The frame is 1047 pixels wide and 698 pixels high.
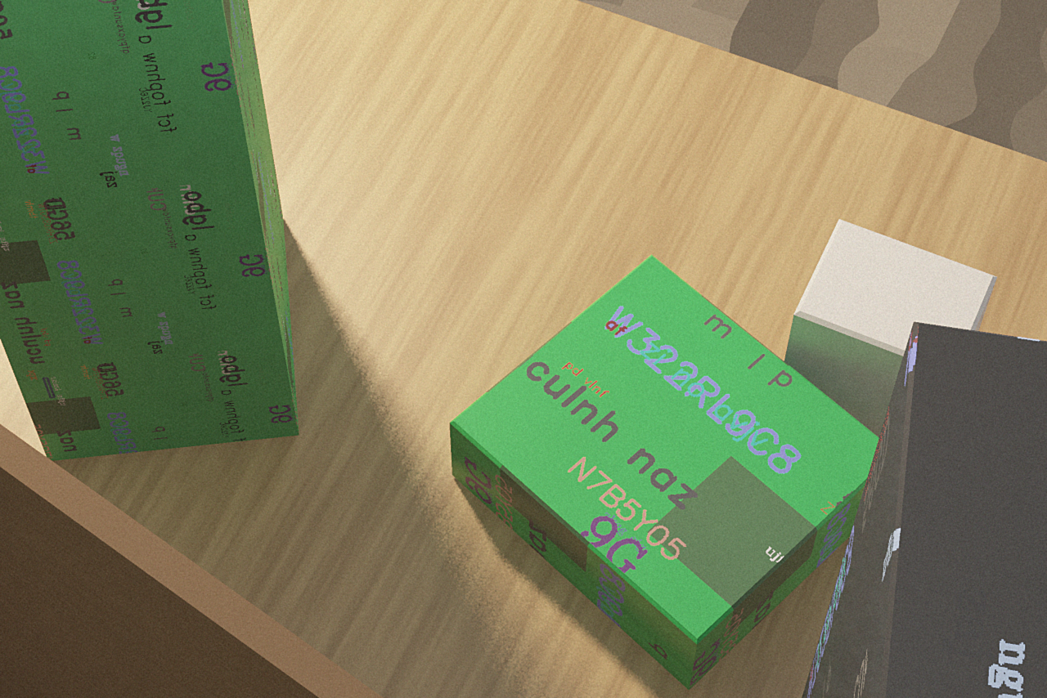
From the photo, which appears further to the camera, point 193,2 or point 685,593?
point 685,593

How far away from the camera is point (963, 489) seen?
32.6 centimetres

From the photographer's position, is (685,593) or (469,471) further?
(469,471)

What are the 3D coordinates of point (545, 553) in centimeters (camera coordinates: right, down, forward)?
(0.5, 5.0, 49.8)

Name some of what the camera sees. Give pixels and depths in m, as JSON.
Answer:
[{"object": "block", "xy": [875, 315], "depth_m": 0.491}]

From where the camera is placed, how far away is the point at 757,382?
1.632ft

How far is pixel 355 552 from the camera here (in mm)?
503

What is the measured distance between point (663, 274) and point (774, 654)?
0.321 ft

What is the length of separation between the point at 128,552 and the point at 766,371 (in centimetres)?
22.2

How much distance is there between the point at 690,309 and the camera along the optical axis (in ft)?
1.669

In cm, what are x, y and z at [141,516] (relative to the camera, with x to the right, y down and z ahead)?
(-9.4, 4.1, 50.9)

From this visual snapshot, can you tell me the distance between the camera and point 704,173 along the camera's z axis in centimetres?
56.6

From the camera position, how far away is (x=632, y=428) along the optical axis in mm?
491

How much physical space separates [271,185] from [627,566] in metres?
0.131

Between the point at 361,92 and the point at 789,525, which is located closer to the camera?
the point at 789,525

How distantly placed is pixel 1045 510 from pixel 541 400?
0.188 meters

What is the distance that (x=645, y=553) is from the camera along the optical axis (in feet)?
1.551

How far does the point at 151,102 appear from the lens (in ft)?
1.330
